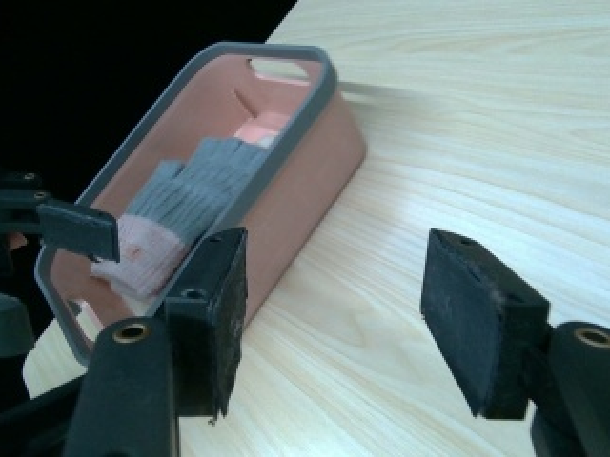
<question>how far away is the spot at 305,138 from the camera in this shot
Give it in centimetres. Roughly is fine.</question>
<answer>Approx. 28 centimetres.</answer>
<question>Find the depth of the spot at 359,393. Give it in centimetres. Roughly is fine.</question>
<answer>Approx. 25 centimetres.</answer>
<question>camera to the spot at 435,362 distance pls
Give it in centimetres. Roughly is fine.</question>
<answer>Approx. 24 centimetres.</answer>
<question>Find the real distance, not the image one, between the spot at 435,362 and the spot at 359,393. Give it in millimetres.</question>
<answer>Approx. 49 millimetres.</answer>
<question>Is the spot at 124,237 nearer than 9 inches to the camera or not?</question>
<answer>No.</answer>
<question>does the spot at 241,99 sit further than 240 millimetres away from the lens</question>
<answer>Yes.</answer>
